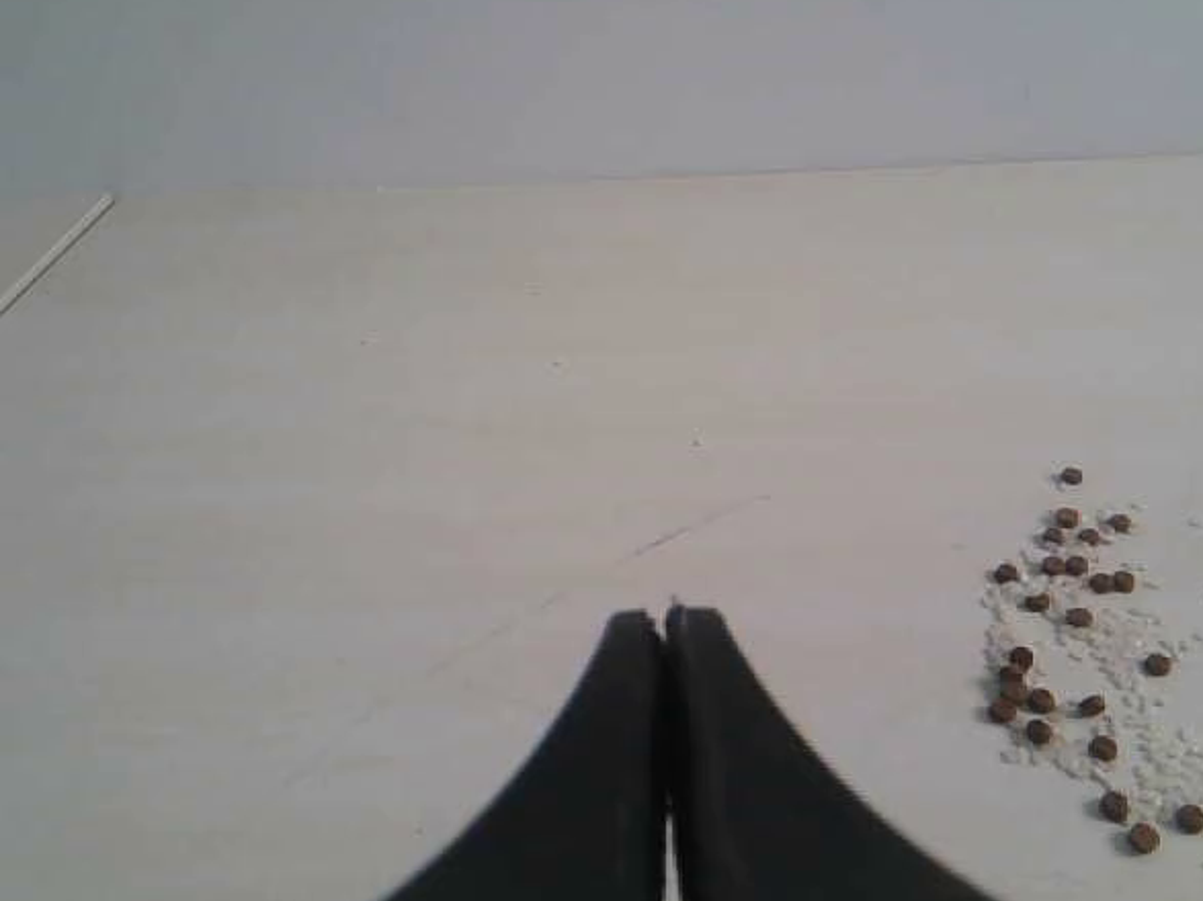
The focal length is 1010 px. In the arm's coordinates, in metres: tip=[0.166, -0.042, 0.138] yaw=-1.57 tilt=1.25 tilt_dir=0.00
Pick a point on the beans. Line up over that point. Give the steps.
Beans: at (1079, 617)
Where the gripper would land: below the image
Error right in the image ≈ 0.142 m
Error up in the image ≈ 0.153 m
Image right, in the arm's axes = (cos(yaw), sin(yaw)) = (cos(-1.57), sin(-1.57)) = (0.001, -1.000)
Image up, in the arm's axes = (-sin(yaw), cos(yaw)) = (1.000, 0.001)
Move = error right * image right + error up * image up = 0.142 * (0.001, -1.000) + 0.153 * (1.000, 0.001) = (0.153, -0.142) m
New position = tip + move = (0.166, -0.042) + (0.153, -0.142) = (0.319, -0.184) m
Distance to move = sqrt(0.153^2 + (-0.142)^2) = 0.209 m
Lined up before the move (within 0.02 m)? 0.209 >= 0.02, so no
